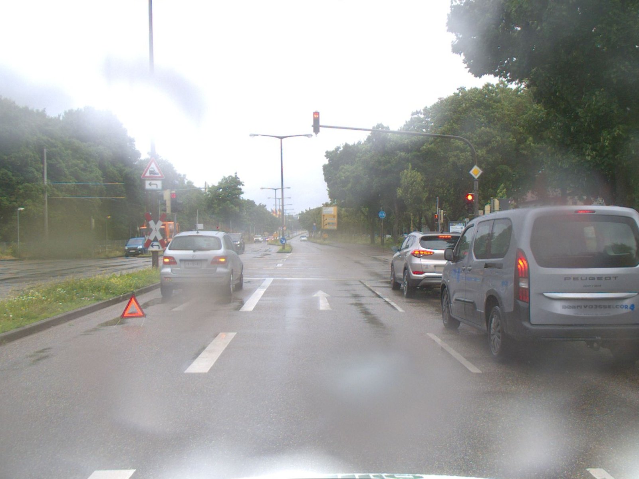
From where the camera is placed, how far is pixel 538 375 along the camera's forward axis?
6.99 metres

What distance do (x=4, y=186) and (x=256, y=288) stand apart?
206ft

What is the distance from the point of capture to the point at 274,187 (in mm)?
57465

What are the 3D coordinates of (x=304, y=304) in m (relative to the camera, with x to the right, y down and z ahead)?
(-0.32, 1.35, 14.01)

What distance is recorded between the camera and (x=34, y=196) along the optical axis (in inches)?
2761

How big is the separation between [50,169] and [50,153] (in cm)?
180

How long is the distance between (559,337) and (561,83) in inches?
473

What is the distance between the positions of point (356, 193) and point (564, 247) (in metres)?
58.2

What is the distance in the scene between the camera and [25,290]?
12956 millimetres

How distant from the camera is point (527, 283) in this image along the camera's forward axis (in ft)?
23.6

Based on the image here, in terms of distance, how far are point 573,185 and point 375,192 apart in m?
43.5

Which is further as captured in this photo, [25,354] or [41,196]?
[41,196]

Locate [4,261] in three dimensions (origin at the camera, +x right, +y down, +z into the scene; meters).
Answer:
(-23.44, 1.55, 48.68)

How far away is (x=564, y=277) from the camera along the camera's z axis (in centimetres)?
713

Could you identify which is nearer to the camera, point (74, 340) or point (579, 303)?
point (579, 303)

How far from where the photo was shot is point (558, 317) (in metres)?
7.11

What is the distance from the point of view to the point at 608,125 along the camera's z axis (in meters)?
17.5

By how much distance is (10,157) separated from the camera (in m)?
68.3

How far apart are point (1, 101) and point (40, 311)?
69.8 m

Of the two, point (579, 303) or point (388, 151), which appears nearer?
point (579, 303)

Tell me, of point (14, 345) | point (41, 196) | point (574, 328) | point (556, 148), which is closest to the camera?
point (574, 328)

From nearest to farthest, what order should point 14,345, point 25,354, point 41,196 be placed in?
point 25,354 → point 14,345 → point 41,196

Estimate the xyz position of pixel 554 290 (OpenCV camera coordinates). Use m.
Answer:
(2.63, 0.54, 7.14)
